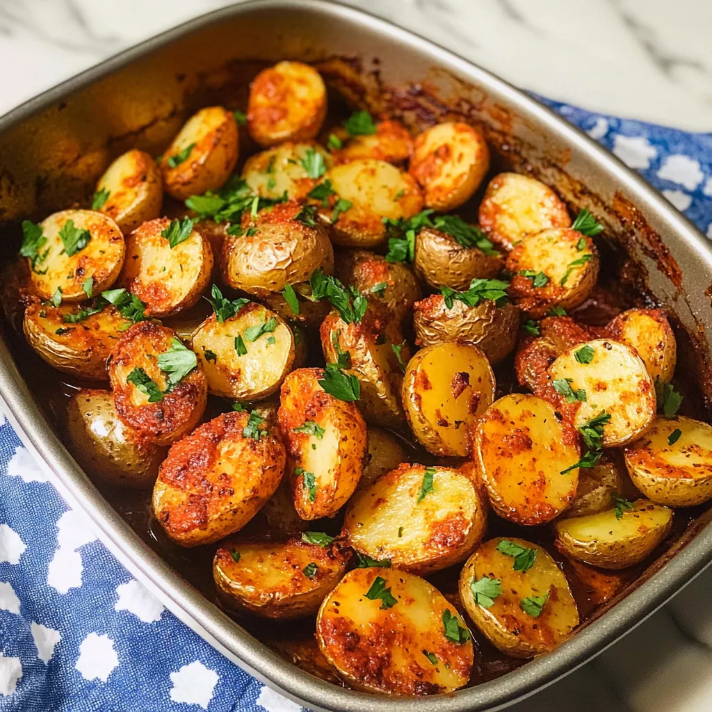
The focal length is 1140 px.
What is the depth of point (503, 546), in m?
0.374
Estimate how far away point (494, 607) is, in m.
0.358
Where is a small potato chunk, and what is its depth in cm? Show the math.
Pixel: (394, 635)
Edges: (323, 602), (470, 671)
Span in pixels = √((470 − 323)² + (671 − 602)²) = 162 px
Physical span ≈ 5.0 cm
Distance from the camera = focal length × physical span / span in pixels = 1140 × 5.0 / 162 = 35.2 cm
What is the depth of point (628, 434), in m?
0.386
